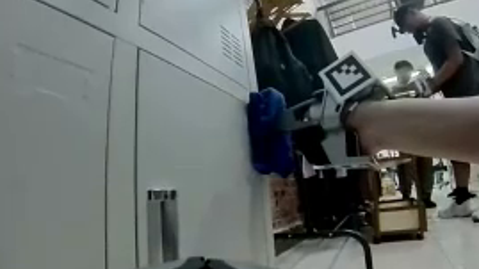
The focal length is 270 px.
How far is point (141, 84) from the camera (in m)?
0.269
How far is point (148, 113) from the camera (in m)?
0.268
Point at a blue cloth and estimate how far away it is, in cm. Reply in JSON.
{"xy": [271, 132], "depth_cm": 44.4}
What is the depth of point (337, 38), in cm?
462.6
